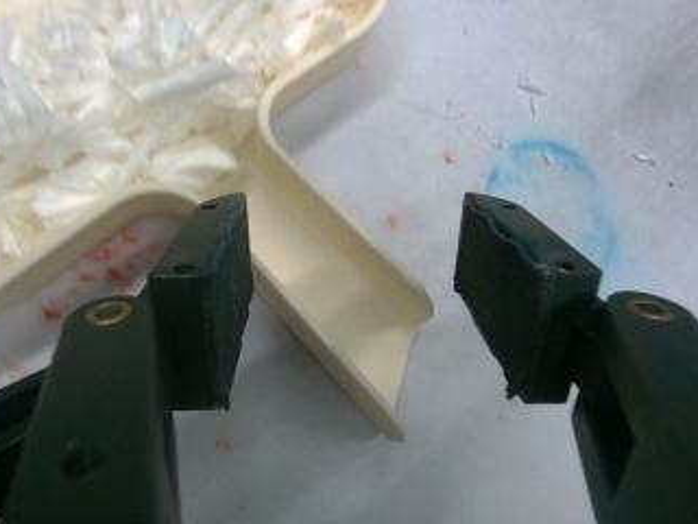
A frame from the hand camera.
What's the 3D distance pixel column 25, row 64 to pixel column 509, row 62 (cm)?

About 14.9 cm apart.

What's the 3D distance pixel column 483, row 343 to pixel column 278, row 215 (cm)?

About 6.8 cm apart.

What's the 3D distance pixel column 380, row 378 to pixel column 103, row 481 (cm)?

About 8.6 cm apart.

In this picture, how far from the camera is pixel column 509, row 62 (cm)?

Roughly 16.6 cm.

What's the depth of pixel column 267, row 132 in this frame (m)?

Looks like 0.121 m.

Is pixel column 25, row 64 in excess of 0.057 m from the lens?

yes

